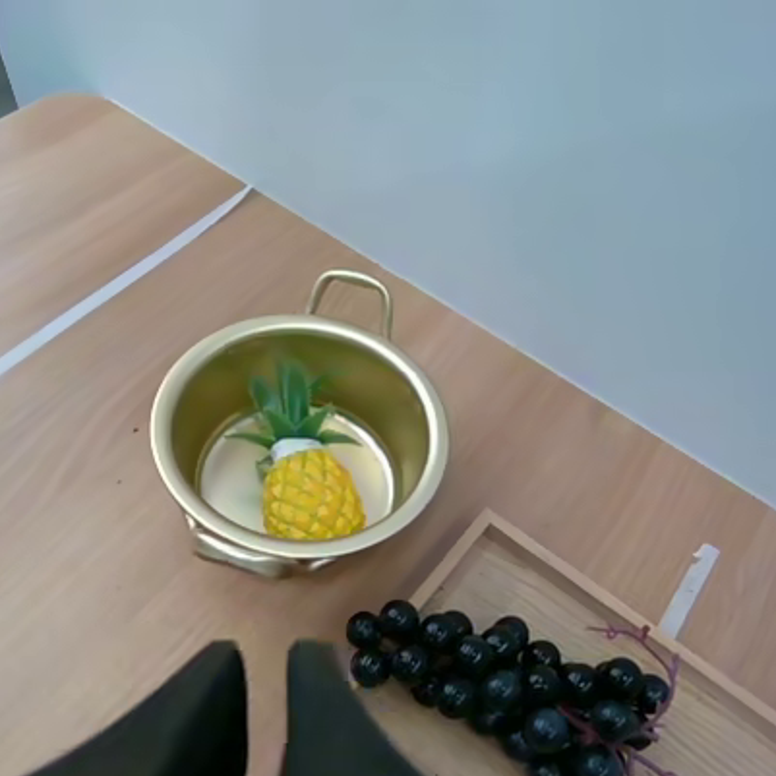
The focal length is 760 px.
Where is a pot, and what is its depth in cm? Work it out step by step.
Position in the image: (389, 407)
Edge pixels: (172, 493), (424, 374)
Size in pixels = √((424 - 172)² + (493 - 374)²) = 279 px
Actual size ≈ 16.3 cm
Depth = focal length × actual size / size in pixels = 760 × 16.3 / 279 = 44.4 cm
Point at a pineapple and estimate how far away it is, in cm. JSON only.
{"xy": [312, 502], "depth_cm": 41.0}
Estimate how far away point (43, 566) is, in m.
0.435
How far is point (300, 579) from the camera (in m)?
0.448
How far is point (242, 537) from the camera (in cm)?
37.0
